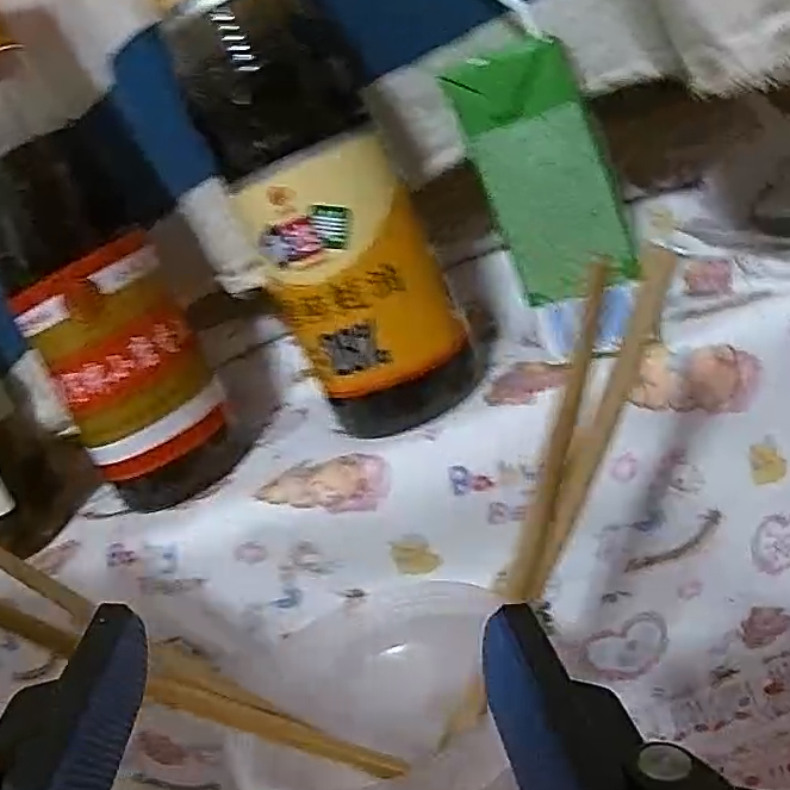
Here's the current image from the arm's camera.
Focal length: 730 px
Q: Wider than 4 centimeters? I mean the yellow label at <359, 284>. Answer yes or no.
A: Yes.
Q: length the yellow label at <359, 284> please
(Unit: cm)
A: About 8.1 centimeters.
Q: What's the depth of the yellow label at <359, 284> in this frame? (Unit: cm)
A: About 23.2 centimeters.
